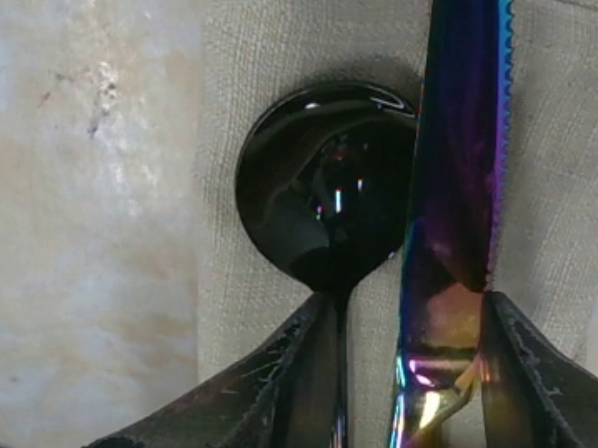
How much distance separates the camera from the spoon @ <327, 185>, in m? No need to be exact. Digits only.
0.14
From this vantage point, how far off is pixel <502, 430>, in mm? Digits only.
107
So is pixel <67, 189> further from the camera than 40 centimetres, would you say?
No
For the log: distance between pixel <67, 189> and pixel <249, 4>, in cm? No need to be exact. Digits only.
8
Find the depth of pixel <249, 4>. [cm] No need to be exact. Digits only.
12
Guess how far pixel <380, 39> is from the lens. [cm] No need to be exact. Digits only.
13
